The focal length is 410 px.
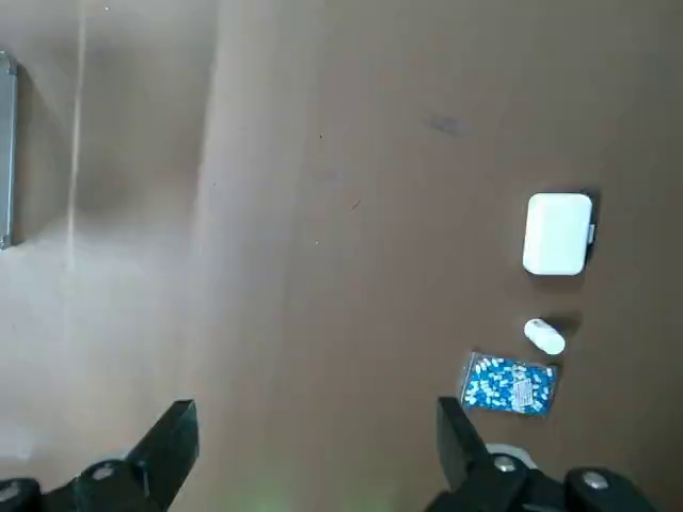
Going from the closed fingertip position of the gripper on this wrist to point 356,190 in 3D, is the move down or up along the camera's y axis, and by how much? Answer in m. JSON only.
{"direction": "up", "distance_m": 0.145}

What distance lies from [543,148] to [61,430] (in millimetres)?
808

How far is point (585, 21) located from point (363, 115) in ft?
0.987

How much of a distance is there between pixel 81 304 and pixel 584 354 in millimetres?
735

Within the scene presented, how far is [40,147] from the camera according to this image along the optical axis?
0.533 metres

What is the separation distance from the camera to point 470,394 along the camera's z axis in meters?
0.615

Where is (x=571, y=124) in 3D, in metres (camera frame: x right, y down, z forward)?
(0.302, -0.176, 0.541)

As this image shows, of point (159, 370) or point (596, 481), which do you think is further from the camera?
point (159, 370)

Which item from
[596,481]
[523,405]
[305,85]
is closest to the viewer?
[596,481]

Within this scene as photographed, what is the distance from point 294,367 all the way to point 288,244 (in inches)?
7.21

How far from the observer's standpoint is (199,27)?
1.662 ft

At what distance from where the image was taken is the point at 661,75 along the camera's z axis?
1.740 ft

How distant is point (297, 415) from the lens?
62.3 centimetres

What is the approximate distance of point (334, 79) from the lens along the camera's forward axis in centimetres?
52.3

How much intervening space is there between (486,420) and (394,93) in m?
0.498

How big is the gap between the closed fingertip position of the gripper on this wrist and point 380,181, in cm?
43.0

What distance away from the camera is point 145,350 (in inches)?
23.48

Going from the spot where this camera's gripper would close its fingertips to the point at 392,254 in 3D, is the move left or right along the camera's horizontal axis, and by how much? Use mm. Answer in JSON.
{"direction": "right", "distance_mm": 77}

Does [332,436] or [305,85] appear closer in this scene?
[305,85]

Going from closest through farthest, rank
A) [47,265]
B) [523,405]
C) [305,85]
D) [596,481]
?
[596,481] → [305,85] → [47,265] → [523,405]

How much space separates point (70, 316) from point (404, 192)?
50.1 cm

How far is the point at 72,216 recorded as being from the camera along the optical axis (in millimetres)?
553

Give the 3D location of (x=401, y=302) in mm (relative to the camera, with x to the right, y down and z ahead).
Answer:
(84, 63, 589)

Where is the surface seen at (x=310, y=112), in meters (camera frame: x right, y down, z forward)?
(-0.042, -0.187, 0.531)

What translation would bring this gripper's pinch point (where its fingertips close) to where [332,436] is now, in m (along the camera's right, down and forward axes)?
(-0.008, 0.220, 0.476)

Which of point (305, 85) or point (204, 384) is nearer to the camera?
point (305, 85)

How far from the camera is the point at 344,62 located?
20.42 inches
